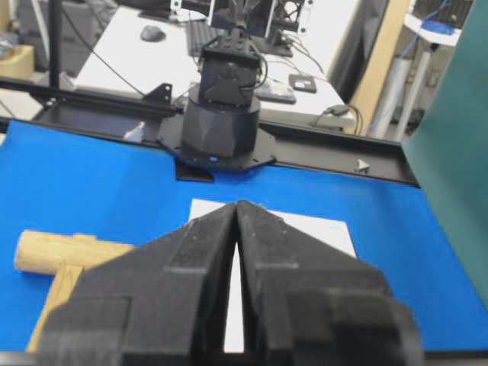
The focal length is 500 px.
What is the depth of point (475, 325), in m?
0.55
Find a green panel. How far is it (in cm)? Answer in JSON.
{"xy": [450, 152], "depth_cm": 68.5}
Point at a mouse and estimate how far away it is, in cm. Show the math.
Location: (153, 32)
Opposite edges: (140, 33), (165, 33)
Size in the image = 165 - 140 = 25 px
True size: about 7.5 cm
Distance from the camera = focal length * true size / size in the image = 500 * 7.5 / 25 = 150.0 cm
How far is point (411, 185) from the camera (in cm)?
82.4
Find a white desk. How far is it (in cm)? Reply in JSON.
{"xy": [130, 53], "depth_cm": 129.6}
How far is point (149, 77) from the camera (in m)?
1.17
